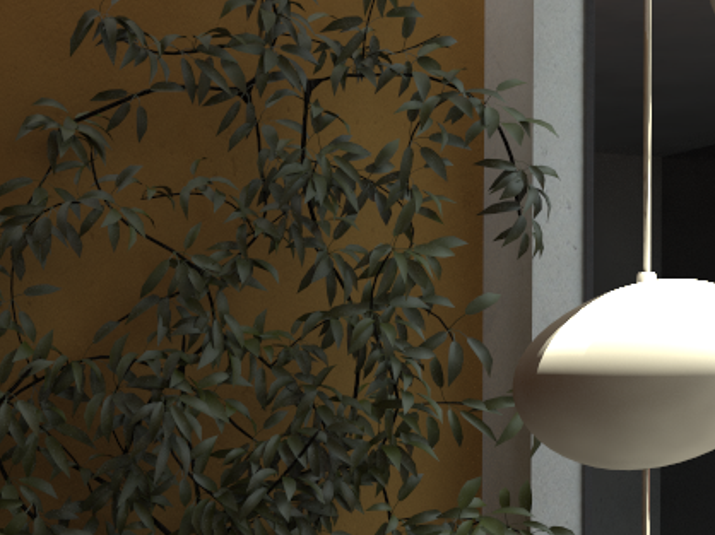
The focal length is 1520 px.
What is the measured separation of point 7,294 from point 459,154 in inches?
39.5

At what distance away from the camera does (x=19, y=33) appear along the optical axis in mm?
3048

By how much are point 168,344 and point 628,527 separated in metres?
6.00

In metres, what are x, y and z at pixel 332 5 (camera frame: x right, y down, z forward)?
(-0.05, -0.55, 3.27)

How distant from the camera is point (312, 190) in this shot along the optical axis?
2884 millimetres

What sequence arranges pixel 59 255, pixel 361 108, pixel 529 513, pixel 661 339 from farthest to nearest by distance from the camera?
pixel 361 108
pixel 59 255
pixel 529 513
pixel 661 339

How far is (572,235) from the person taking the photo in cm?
314

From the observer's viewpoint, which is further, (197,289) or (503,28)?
(503,28)

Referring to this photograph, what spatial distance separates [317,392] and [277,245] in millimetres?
305

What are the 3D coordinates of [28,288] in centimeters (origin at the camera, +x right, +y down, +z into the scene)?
(-61, 4, 289)

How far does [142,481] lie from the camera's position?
290cm

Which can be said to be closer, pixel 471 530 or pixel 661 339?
pixel 661 339

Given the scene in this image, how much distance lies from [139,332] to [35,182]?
0.36 meters

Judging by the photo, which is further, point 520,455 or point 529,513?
point 520,455

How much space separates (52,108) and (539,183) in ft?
3.17

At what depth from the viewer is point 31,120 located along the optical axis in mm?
2908

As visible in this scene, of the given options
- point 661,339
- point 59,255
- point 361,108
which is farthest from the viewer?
point 361,108

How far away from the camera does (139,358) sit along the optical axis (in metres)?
2.84

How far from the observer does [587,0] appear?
3174 millimetres

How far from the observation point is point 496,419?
324cm

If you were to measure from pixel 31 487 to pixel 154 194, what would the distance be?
0.63 m

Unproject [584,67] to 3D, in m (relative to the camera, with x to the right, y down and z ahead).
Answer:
(0.47, -0.42, 3.17)

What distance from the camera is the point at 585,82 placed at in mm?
3162
